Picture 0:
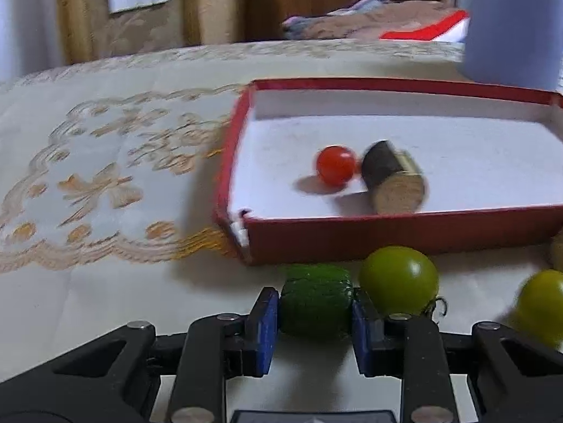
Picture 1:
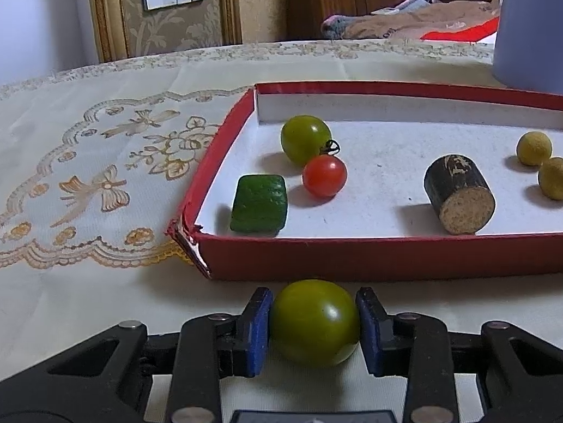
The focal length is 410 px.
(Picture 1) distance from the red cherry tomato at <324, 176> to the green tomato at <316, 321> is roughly 120 mm
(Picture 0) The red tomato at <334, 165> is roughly 28 mm across.
